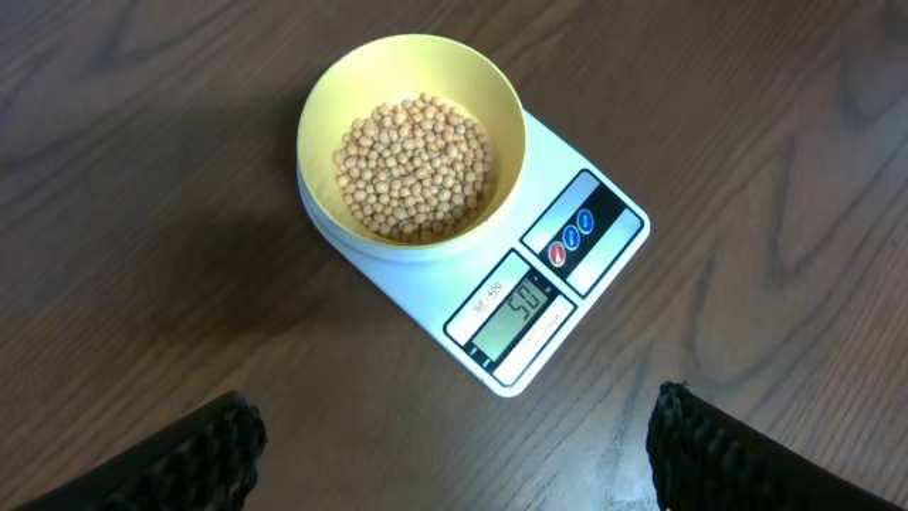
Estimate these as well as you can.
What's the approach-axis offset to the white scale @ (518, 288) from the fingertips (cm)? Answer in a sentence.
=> Measured along the approach axis, the fingertips are short of the white scale @ (518, 288) by 17.8 centimetres.
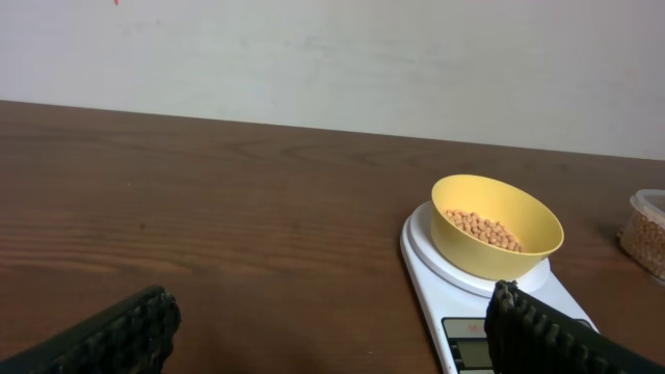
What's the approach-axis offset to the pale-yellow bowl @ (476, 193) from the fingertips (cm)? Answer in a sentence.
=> Measured along the approach axis, the fingertips are short of the pale-yellow bowl @ (476, 193) by 25.5 centimetres.
